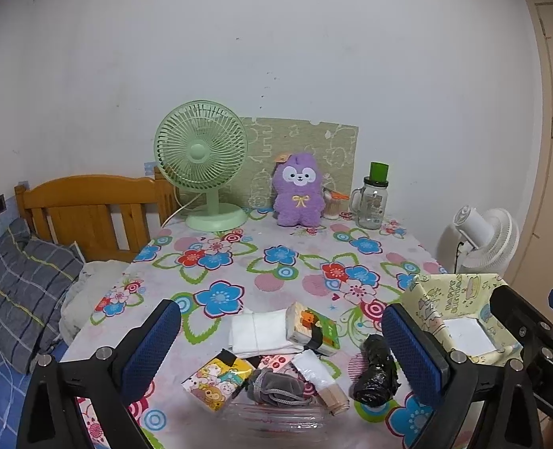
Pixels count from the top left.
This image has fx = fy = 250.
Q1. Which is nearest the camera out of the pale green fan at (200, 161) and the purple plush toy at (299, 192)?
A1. The pale green fan

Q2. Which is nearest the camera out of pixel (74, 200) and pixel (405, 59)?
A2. Pixel (405, 59)

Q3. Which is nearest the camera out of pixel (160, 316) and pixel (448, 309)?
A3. Pixel (160, 316)

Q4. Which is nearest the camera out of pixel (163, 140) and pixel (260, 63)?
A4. Pixel (163, 140)

